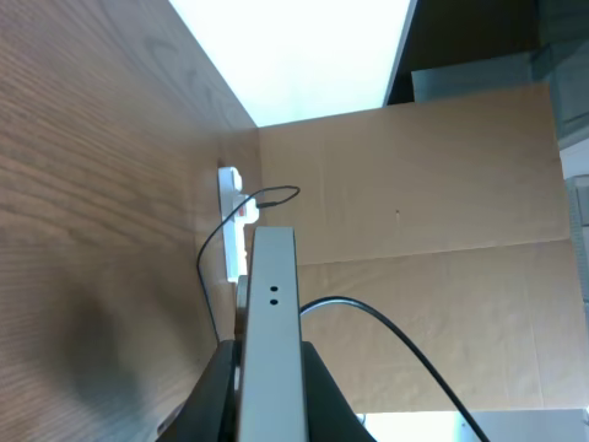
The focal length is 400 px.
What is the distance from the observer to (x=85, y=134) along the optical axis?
331 mm

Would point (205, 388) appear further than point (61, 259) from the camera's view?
No

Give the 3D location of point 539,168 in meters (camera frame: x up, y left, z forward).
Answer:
(0.133, -0.623, 1.038)

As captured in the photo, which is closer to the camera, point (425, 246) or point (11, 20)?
point (11, 20)

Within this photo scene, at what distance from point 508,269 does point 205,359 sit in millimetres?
825

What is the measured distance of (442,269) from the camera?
1.060 m

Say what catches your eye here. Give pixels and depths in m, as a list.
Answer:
- flat brown cardboard panel [435, 209]: 1.071 m

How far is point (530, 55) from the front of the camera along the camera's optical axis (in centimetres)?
287.2

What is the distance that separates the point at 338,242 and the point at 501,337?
0.475 m

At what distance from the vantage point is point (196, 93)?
64.0 cm

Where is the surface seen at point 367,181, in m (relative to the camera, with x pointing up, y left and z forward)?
(0.109, -0.198, 1.105)

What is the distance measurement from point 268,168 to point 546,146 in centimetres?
73.0

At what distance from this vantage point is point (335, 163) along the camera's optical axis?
1121mm

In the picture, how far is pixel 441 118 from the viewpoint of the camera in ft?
3.550

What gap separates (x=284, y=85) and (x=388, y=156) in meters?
0.367

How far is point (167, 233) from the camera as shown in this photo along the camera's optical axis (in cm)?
47.9

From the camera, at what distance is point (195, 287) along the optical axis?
55.6 cm

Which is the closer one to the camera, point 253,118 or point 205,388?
point 205,388
